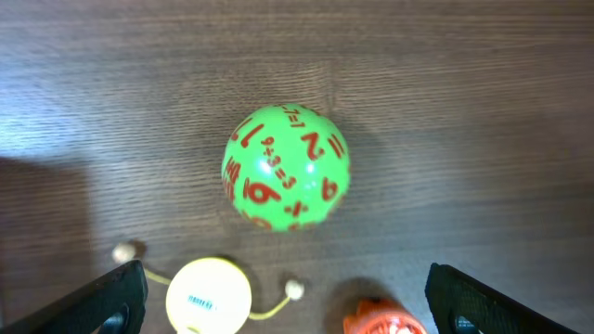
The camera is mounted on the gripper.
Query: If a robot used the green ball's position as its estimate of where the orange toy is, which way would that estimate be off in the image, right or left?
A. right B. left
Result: B.
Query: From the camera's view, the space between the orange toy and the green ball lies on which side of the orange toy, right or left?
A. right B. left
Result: B.
